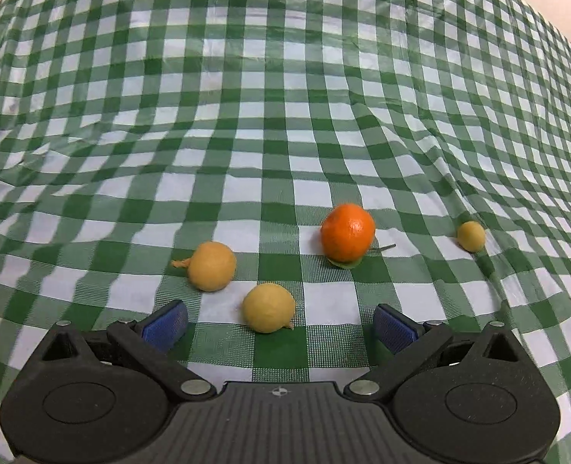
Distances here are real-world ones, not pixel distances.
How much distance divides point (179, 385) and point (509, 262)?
260 millimetres

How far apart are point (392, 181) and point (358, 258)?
135 mm

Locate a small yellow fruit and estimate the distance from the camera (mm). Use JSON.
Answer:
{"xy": [471, 236], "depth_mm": 207}

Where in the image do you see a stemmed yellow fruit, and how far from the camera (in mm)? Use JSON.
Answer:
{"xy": [212, 266], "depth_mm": 152}

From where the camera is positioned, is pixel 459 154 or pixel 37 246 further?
pixel 459 154

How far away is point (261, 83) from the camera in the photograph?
0.37 metres

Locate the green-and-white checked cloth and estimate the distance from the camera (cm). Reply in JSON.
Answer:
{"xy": [284, 134], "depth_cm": 33.1}

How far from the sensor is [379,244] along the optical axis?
0.20 meters

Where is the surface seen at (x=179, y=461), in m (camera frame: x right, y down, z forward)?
(-0.017, 0.038, 0.033)

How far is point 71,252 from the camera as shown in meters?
0.17

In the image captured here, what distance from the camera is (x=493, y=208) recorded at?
10.23 inches

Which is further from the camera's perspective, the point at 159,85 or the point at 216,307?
the point at 159,85

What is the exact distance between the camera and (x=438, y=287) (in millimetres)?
175

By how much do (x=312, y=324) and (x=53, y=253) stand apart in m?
0.20

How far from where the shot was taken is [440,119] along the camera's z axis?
0.38 metres

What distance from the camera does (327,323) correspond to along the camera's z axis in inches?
5.92

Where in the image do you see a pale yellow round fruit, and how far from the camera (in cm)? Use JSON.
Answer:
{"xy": [269, 313], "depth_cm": 13.7}

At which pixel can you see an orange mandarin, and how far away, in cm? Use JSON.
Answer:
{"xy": [348, 232], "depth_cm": 17.4}

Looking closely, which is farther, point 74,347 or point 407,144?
point 407,144

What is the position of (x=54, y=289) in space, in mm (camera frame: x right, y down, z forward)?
(-153, 38, 142)

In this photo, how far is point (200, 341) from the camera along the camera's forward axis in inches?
5.32

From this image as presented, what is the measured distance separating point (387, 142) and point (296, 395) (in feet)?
1.07
